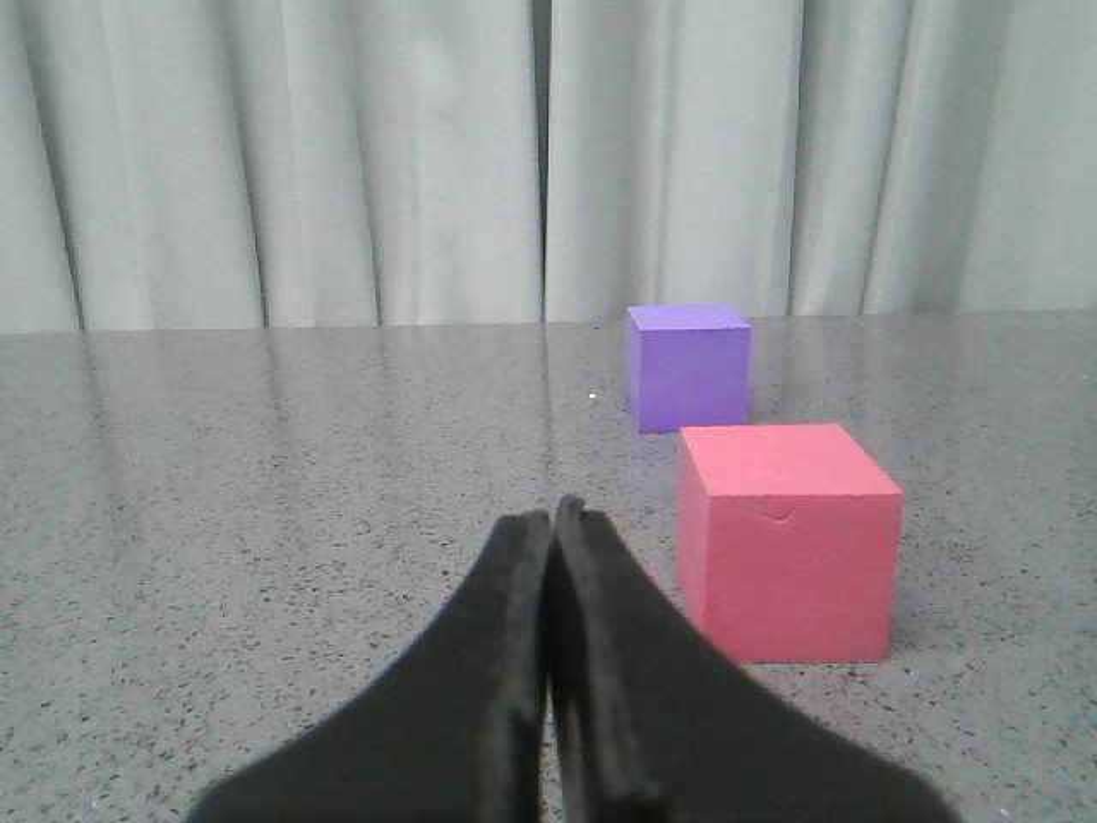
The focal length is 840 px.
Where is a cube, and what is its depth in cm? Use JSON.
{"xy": [791, 515], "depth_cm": 25.9}
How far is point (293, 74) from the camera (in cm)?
66.5
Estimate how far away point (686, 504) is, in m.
0.301
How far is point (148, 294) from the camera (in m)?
0.717
